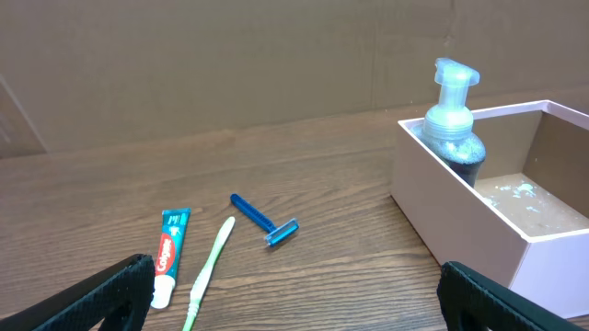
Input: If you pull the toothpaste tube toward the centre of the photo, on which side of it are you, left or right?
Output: right
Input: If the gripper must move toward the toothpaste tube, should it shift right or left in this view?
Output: left
